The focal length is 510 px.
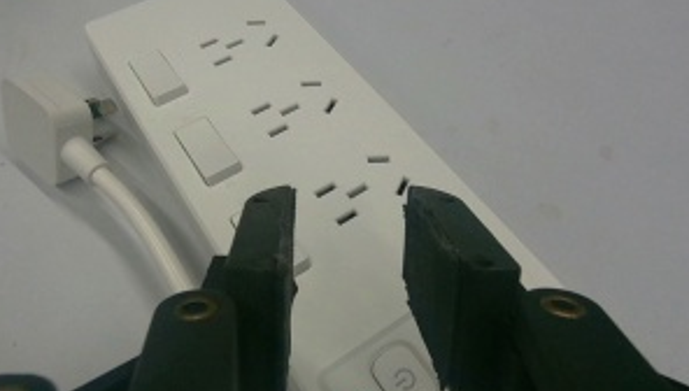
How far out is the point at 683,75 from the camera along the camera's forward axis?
0.252 metres

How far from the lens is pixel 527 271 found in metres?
0.161

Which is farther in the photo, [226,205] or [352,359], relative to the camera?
[226,205]

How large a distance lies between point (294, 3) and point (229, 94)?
9.5cm

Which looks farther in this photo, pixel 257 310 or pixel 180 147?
pixel 180 147

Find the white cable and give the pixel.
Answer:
[138, 226]

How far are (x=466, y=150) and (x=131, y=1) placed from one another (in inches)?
7.34

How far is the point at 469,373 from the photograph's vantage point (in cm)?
7.8

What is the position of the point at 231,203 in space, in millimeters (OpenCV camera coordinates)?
(-38, 3, 167)

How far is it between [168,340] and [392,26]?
0.742 feet

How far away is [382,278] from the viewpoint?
6.20 inches

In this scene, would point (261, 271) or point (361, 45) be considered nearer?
point (261, 271)

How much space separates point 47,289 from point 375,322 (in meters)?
0.116

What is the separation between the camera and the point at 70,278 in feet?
0.571

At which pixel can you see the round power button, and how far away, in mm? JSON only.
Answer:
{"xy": [401, 378], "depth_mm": 140}

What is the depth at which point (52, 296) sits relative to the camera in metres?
0.170

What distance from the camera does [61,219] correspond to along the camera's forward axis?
0.186m

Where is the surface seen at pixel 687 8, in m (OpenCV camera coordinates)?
(0.181, -0.099, 0.280)

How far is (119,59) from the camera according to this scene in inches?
7.87
